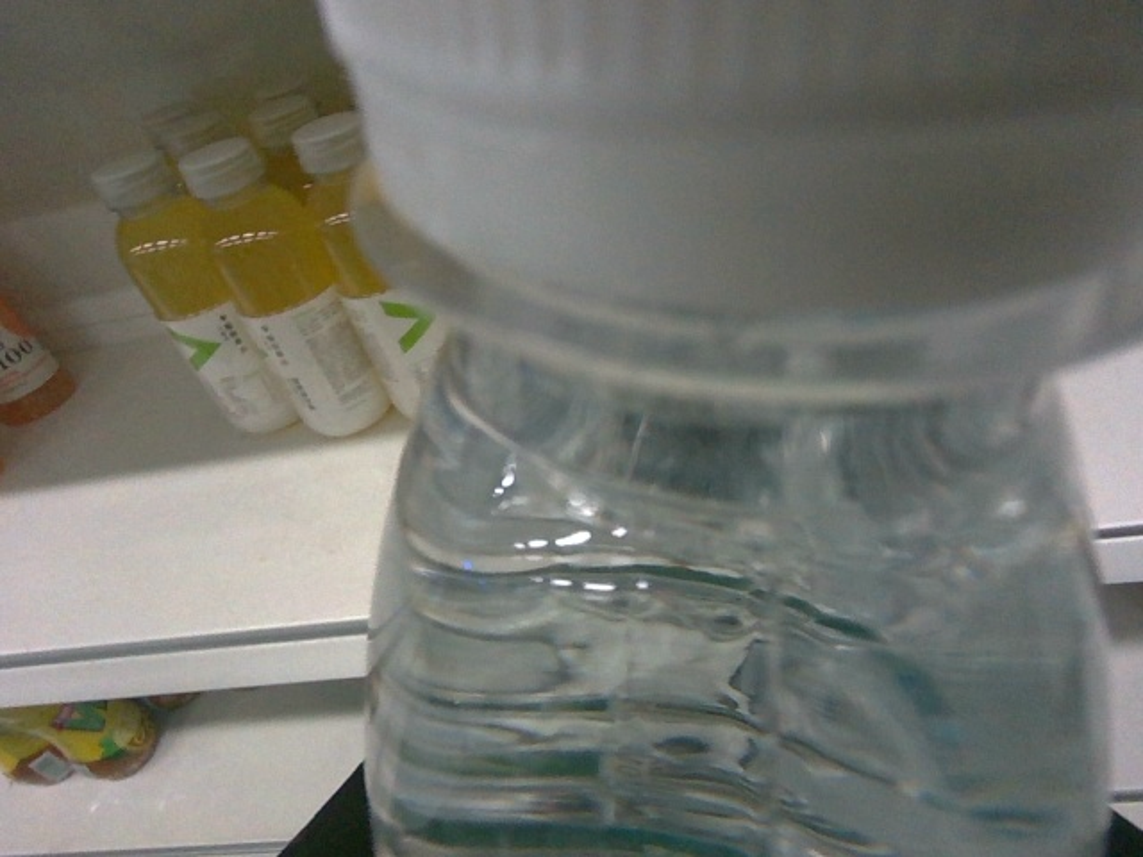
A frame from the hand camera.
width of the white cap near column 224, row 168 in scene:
3.9cm
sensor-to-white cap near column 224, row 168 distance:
36.9cm
